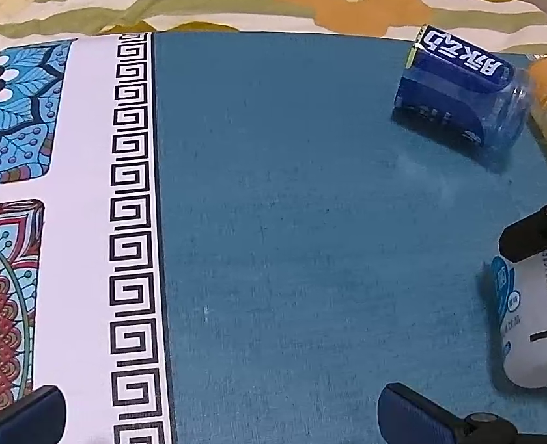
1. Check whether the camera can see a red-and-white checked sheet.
nope
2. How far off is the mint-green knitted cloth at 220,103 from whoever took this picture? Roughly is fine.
not found
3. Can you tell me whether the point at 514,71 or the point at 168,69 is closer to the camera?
the point at 514,71
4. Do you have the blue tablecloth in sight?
yep
